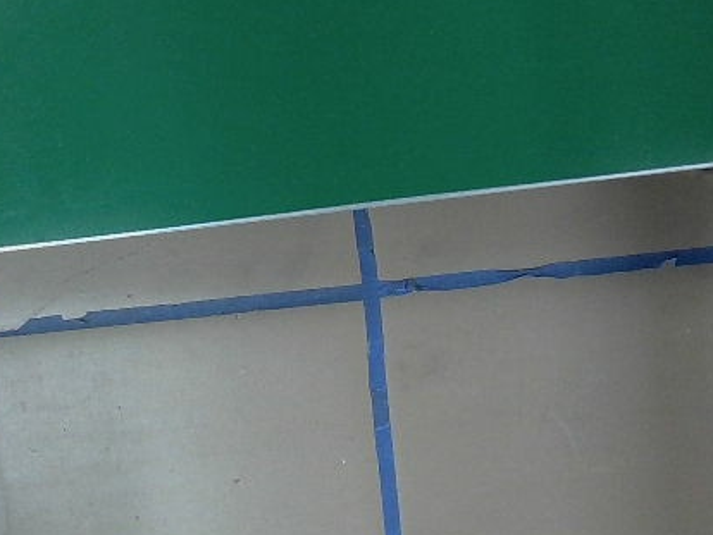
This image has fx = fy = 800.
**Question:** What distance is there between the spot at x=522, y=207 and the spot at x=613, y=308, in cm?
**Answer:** ~8cm.

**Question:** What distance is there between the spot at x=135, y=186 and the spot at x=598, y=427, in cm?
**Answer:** ~31cm.

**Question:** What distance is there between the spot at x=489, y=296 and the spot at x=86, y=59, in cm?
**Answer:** ~27cm.

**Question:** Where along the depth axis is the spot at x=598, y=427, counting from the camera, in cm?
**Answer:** ~50cm.

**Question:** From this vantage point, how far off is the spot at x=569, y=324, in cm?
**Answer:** ~50cm.

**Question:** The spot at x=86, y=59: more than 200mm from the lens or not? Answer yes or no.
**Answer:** Yes.

